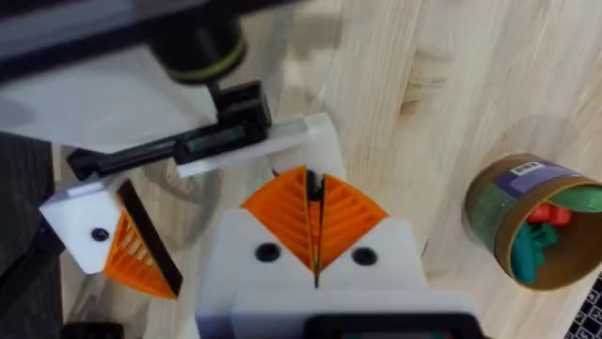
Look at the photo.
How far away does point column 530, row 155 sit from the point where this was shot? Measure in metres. Around 0.427 metres.
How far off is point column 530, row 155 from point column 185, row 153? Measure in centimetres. Around 42.4 centimetres.
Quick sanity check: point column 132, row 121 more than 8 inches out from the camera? No.
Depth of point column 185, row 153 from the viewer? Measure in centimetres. Around 17.5 centimetres.
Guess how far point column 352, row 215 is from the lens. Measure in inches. Around 6.6 inches.
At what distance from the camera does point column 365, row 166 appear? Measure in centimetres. Around 41.0 centimetres.
